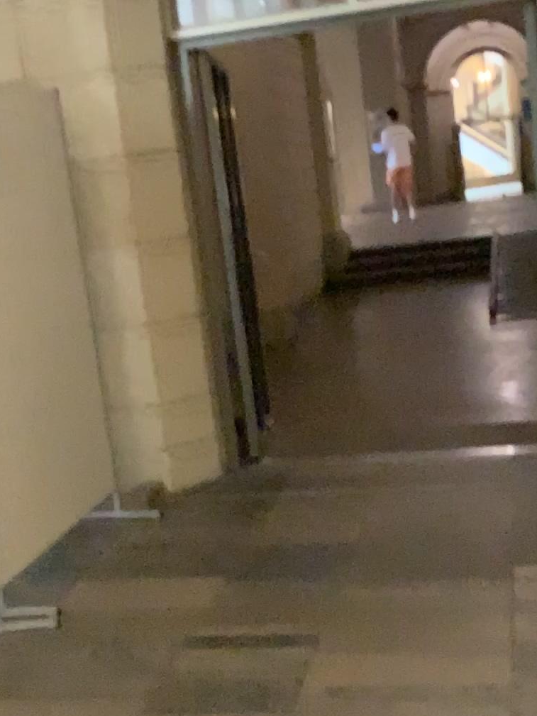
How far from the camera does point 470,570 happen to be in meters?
3.99

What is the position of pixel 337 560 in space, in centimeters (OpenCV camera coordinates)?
(26, 77, 424)

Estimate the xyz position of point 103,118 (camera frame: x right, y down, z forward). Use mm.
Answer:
(-739, -1074, 4991)

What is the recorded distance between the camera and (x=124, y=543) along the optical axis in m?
4.65

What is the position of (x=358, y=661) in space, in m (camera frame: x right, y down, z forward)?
(0.27, 0.91, 3.37)

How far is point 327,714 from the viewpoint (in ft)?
10.0

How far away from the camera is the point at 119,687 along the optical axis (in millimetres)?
3371

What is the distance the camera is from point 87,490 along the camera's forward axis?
4885mm

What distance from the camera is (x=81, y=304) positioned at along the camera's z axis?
4.95m

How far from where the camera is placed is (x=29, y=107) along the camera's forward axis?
4.60 m

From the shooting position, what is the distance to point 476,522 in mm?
4463

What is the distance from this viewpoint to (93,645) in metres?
3.70
